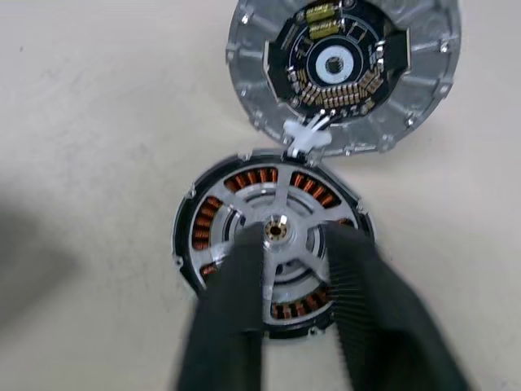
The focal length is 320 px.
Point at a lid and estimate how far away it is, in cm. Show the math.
Location: (335, 77)
Edge pixels: (232, 78), (453, 78)
Span in the image = 453 - 232 = 221 px
True span ≈ 9.2 cm
Depth = focal length × true span / span in the image = 320 × 9.2 / 221 = 13.3 cm
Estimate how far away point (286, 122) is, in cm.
15.6
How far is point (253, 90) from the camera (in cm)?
15.1
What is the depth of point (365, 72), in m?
0.136
